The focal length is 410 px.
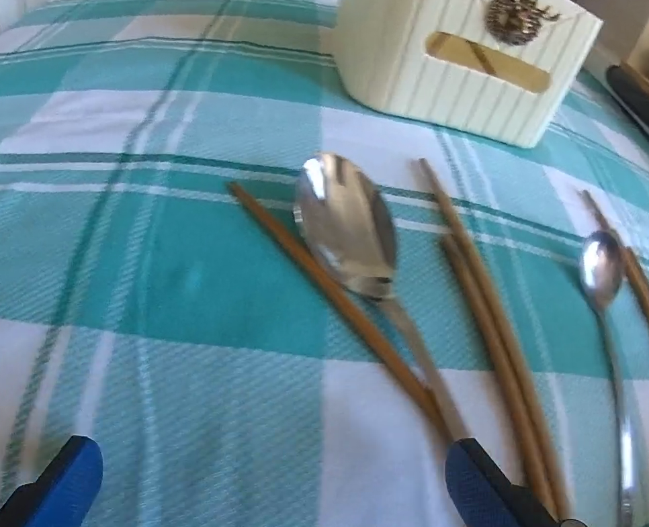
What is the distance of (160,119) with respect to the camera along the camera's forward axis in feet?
0.681

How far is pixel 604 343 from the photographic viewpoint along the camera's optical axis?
0.179 meters

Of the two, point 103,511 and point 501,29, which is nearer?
point 103,511

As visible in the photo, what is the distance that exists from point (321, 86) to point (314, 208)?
144 mm

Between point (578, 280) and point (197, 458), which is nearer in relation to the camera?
point (197, 458)

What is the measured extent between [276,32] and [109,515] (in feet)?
1.199

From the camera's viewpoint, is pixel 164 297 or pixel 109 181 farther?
pixel 109 181

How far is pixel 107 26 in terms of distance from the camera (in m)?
0.301

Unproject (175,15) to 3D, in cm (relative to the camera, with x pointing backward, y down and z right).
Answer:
(-33.1, -24.6, -13.2)

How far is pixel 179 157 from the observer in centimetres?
18.9

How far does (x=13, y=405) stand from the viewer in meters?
0.100

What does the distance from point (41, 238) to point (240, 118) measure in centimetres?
12.5

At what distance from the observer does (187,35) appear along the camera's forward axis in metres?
0.296

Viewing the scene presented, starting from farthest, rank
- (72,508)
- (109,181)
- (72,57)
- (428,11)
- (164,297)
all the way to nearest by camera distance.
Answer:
(72,57) → (428,11) → (109,181) → (164,297) → (72,508)

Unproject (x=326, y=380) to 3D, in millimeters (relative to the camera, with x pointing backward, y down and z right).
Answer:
(-134, 39, 1)

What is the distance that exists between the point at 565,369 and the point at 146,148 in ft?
0.738

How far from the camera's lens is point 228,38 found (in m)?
0.301

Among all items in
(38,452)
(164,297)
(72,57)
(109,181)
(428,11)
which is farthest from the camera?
(72,57)

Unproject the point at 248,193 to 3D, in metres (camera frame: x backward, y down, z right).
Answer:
(-0.182, -0.032, -0.033)

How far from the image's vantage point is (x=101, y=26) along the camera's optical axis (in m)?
0.300

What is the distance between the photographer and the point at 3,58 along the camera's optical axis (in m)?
0.249

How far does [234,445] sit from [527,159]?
0.277 metres

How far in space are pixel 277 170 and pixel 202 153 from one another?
0.038 m
